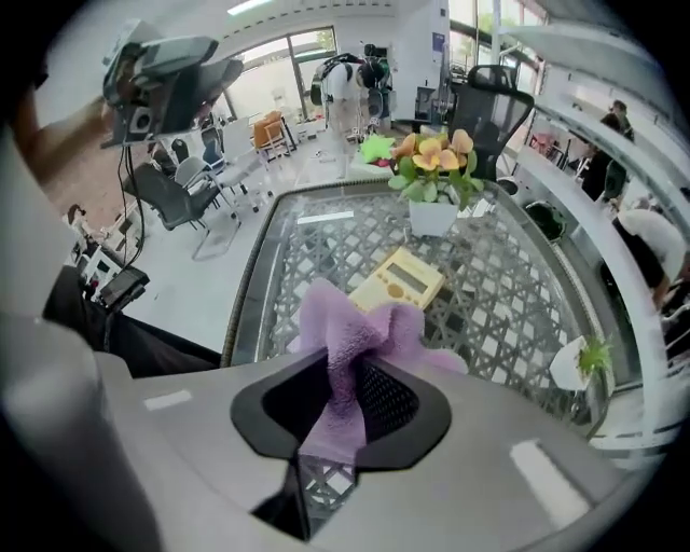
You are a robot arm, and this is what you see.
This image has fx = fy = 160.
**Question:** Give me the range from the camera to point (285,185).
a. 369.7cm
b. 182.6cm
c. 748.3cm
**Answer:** b.

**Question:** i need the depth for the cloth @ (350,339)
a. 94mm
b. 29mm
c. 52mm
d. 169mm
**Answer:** a.

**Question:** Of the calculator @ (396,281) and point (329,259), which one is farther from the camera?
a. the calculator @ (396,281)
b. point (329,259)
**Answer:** b.

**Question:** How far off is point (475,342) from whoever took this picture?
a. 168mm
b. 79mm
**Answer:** a.

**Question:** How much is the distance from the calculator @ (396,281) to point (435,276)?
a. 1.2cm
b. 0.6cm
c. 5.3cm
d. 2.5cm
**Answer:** c.

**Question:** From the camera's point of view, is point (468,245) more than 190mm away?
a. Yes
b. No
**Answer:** a.

